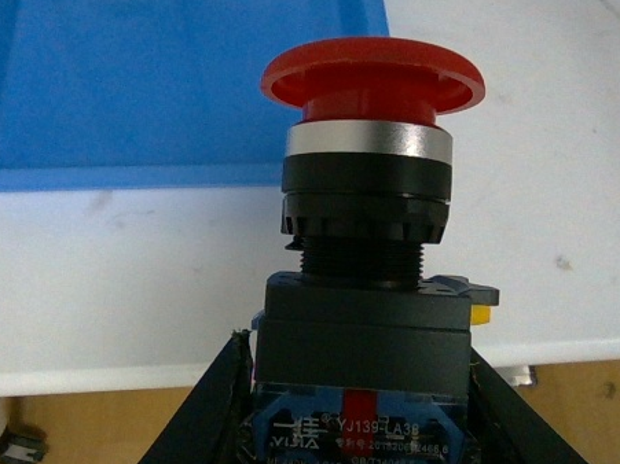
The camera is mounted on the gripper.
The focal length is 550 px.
Q1. More than 4cm between the camera and the button seen at (367, 228)?
A1. Yes.

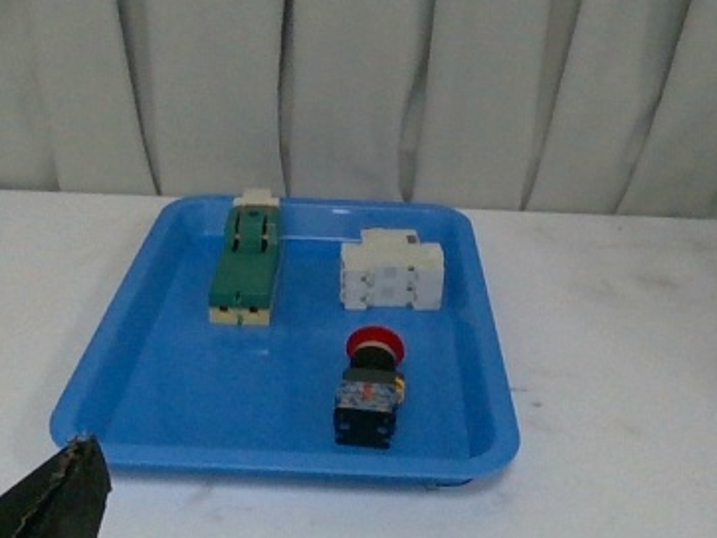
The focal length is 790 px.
Q2. More than 100cm between the camera and the tray seen at (153, 402)?
A2. No.

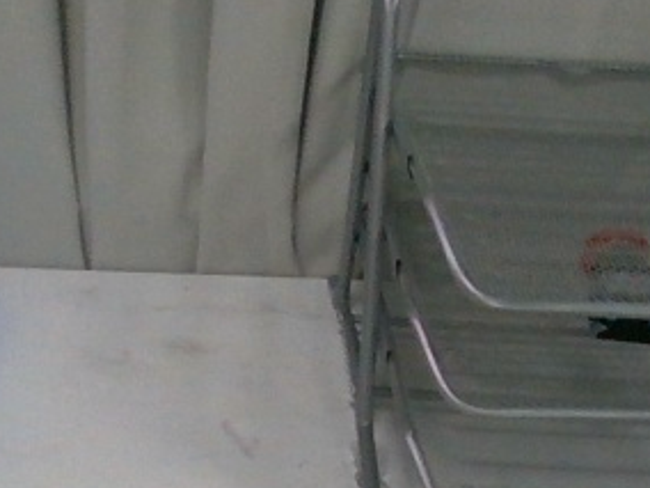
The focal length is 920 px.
Q3. More than 110cm between the camera and point (557, 49)?
A3. No.

